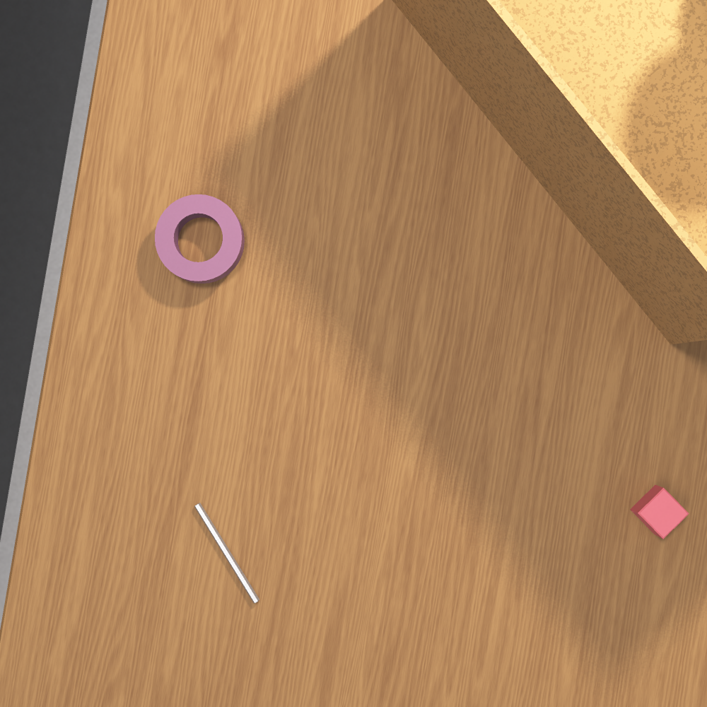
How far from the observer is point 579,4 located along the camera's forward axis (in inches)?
31.20

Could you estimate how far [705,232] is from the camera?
789mm

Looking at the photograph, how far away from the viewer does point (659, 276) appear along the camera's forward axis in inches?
27.57

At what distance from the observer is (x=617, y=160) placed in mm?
622

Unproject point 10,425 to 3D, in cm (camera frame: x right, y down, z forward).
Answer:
(-48.3, 10.1, 167.1)

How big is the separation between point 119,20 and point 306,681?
459 millimetres

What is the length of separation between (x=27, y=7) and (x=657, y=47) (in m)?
0.916

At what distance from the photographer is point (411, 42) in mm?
795

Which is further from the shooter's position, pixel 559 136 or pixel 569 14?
pixel 569 14

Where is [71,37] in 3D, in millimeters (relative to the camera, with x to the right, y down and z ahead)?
(-394, -442, 1658)

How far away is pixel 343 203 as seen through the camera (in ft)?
2.599

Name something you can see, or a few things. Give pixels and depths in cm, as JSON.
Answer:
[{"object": "cube", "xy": [659, 511], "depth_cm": 76.3}]

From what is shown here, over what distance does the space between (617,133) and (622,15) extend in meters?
0.079

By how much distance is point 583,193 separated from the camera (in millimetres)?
719

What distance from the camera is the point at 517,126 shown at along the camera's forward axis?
2.439ft

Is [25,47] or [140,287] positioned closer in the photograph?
[140,287]

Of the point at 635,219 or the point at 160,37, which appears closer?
the point at 635,219

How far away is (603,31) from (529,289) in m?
0.180
